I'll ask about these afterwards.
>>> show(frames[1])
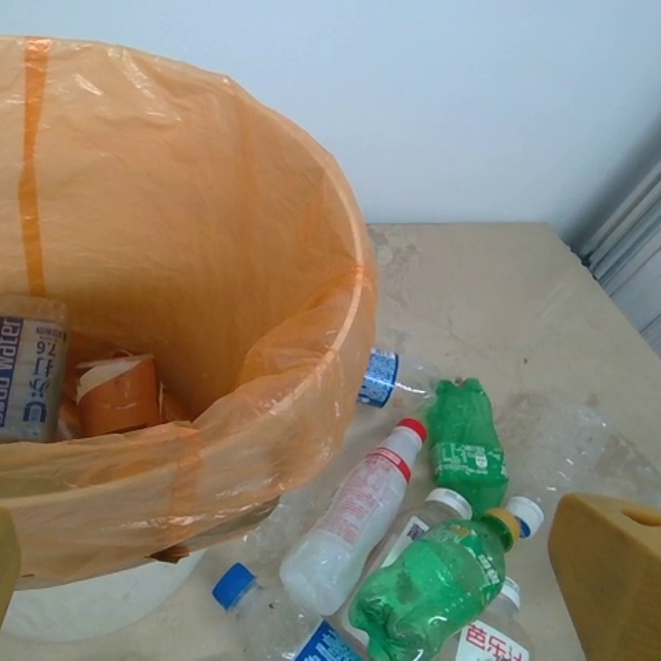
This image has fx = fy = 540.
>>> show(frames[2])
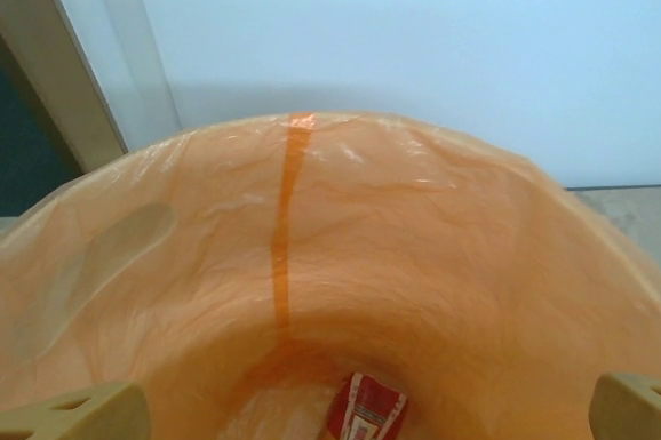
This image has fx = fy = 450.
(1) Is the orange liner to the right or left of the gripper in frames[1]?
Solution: left
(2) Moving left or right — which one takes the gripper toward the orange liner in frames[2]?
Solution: right
